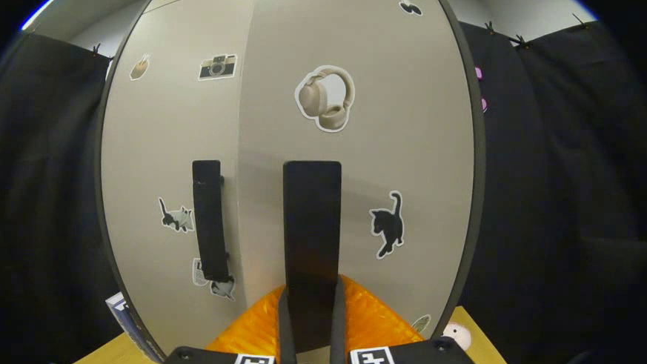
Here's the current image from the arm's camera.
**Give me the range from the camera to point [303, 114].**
0.127 metres

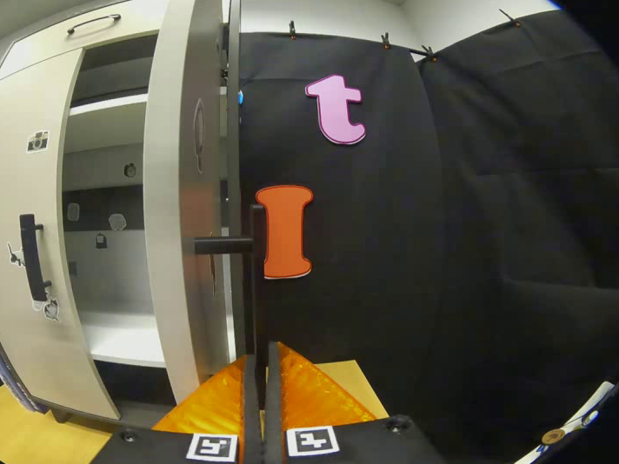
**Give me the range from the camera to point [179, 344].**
0.112 metres

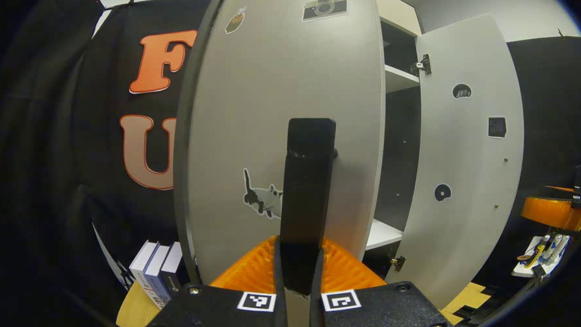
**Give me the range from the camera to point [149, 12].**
0.137 metres

